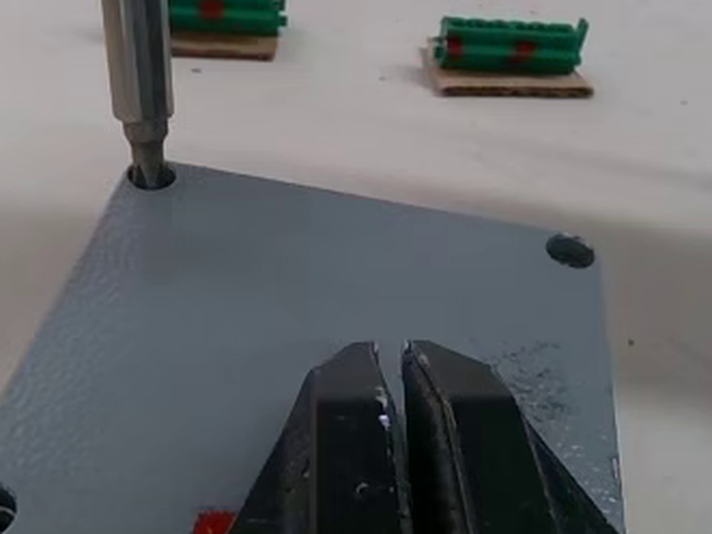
(1) Looking at this photo, what's the depth of the lid located at (x=332, y=315) (centimetres)? A rough figure will do.
Solution: 12
(2) How far from pixel (x=54, y=392) is the lid located at (x=332, y=315) (centimetres)? A rough figure will do.
Solution: 4
(3) Where along the depth axis is pixel (x=65, y=444), counting from the camera (centimetres)? A rough figure will do.
Solution: 10
(4) what depth is pixel (x=140, y=362) at
Answer in centimetres. A rough figure will do.
Solution: 11
(5) Depth to pixel (x=69, y=464), please. Answer in centimetres. A rough figure will do.
Solution: 10
(6) Which is at a greater distance from the camera, pixel (x=224, y=291) or pixel (x=581, y=169)?
Solution: pixel (x=581, y=169)
